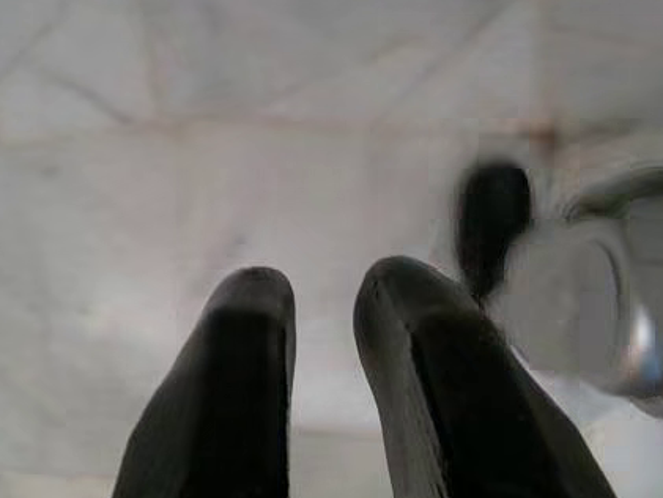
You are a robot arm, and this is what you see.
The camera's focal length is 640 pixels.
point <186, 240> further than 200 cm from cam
No

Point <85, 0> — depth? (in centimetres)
About 66.2 cm

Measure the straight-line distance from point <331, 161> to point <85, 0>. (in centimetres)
About 31.8 cm

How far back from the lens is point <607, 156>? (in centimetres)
About 62.9 cm

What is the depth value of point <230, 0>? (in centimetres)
About 64.5 cm

